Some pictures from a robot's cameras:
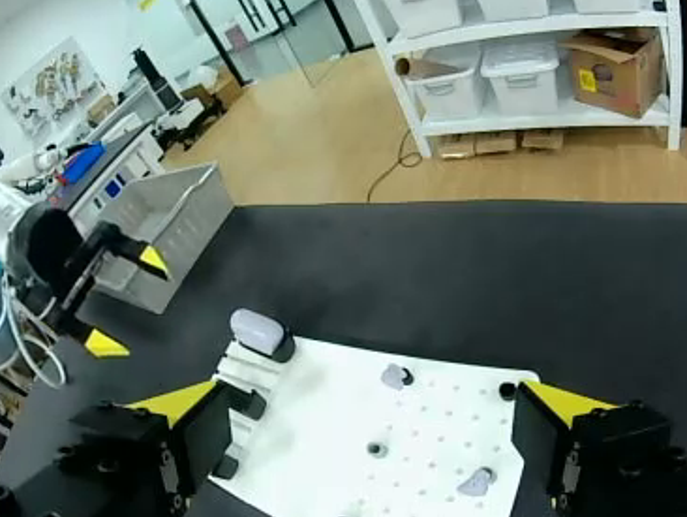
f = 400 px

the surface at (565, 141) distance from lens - 144.6 centimetres
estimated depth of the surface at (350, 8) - 307.8 centimetres
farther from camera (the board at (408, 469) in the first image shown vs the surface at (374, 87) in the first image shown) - the surface at (374, 87) in the first image shown
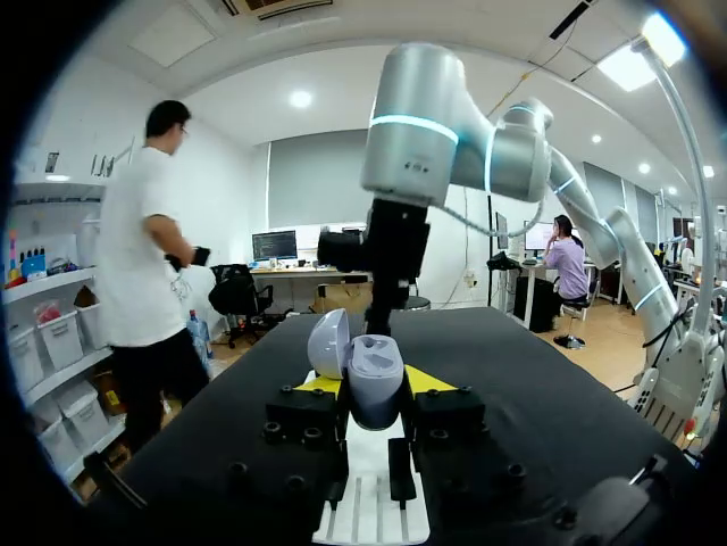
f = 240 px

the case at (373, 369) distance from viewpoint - 10.2 centimetres
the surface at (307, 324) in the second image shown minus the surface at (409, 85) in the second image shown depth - 48.1 centimetres
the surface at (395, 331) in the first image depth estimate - 33.4 centimetres
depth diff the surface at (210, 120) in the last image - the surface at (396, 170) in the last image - 154.4 centimetres
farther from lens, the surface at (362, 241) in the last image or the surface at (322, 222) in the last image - the surface at (322, 222) in the last image
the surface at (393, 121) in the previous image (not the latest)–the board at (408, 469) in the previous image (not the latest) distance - 212.4 centimetres
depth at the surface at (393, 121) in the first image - 214.3 centimetres
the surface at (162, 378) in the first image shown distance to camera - 42.9 centimetres
